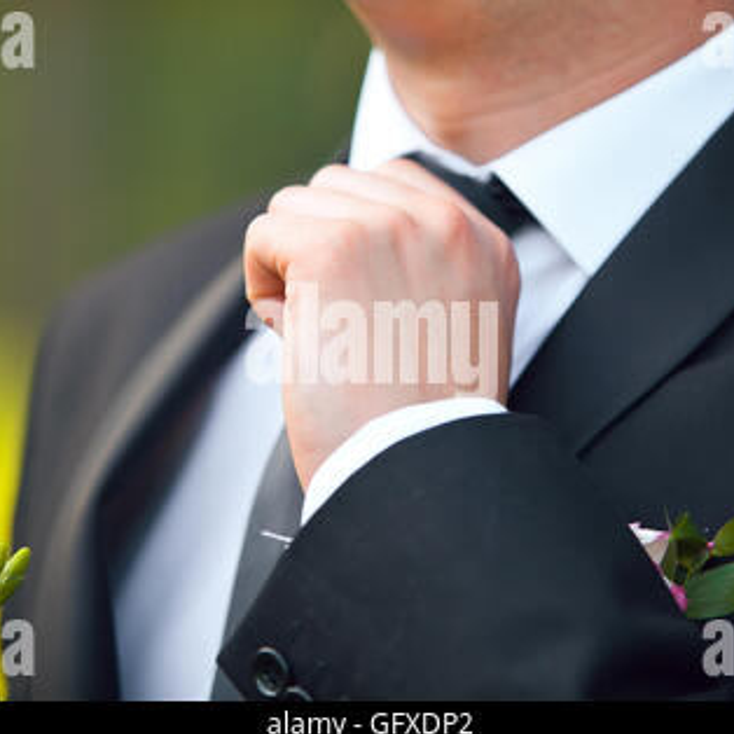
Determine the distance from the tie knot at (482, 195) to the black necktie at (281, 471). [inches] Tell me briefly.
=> Somewhere around 5.4 in.
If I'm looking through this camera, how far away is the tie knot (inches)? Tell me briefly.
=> Approximately 32.9 in.
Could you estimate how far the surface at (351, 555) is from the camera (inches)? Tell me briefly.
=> Roughly 28.1 in from the viewpoint.
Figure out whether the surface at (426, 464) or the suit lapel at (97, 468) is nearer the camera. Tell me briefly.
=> Closer: the surface at (426, 464)
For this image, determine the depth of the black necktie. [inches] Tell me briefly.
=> It's roughly 32.7 in from the lens.
